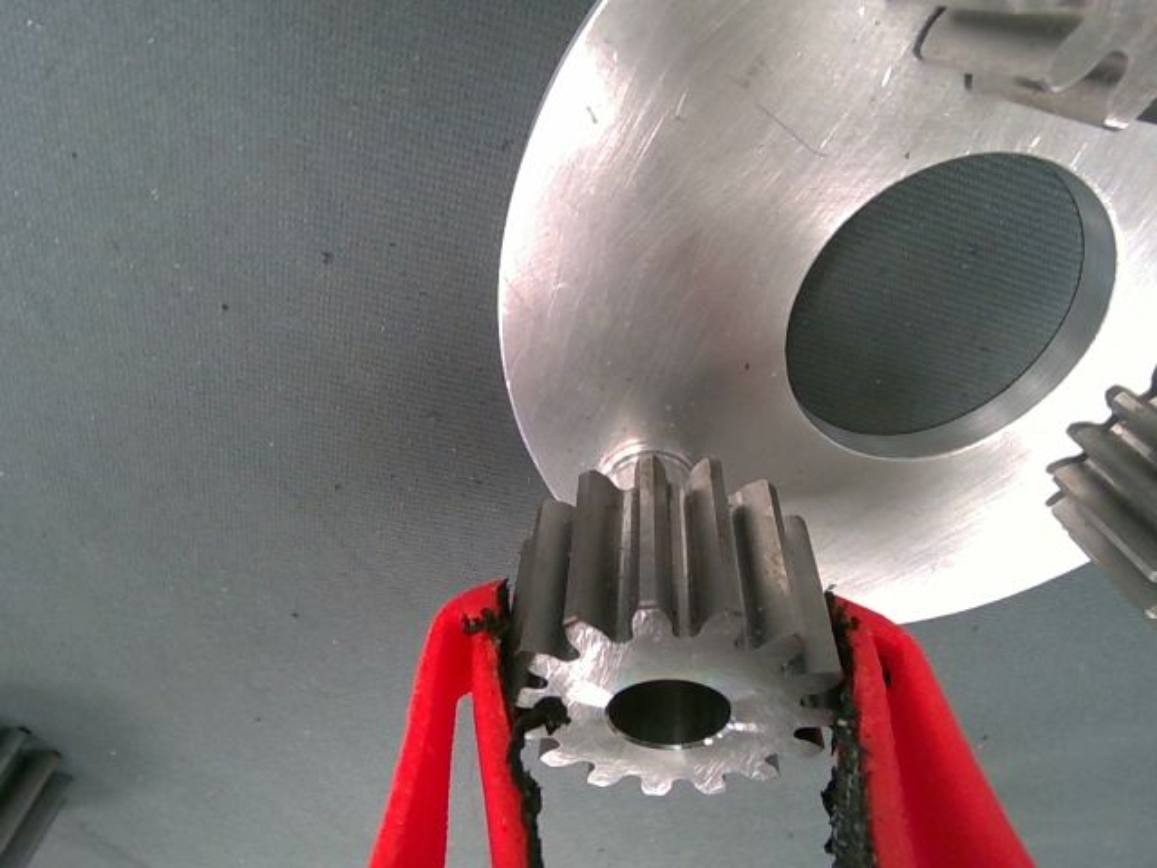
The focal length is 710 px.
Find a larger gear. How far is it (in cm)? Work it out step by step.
Pixel: (673, 622)
Endpoints: (511, 629), (828, 619)
Size in pixels = √((828 − 511)² + (629 − 619)²) = 317 px
Physical size ≈ 3.7 cm
Depth = focal length × physical size / size in pixels = 710 × 3.7 / 317 = 8.3 cm
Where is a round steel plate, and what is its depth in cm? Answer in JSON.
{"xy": [709, 140], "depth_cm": 9.7}
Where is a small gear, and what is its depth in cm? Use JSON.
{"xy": [1107, 498], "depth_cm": 11.9}
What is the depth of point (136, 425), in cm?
12.5
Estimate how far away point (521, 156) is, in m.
0.10
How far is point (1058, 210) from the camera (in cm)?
11.1
